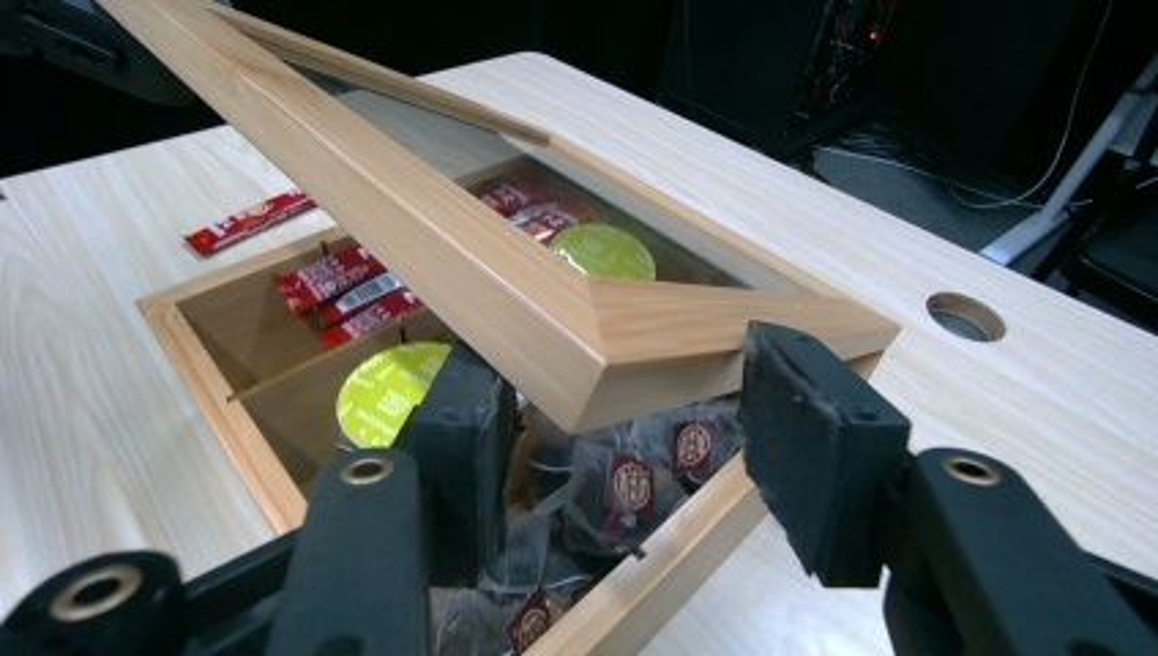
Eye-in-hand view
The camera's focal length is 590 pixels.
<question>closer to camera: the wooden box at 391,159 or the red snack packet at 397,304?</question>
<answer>the wooden box</answer>
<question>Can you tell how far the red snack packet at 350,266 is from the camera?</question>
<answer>280 millimeters</answer>
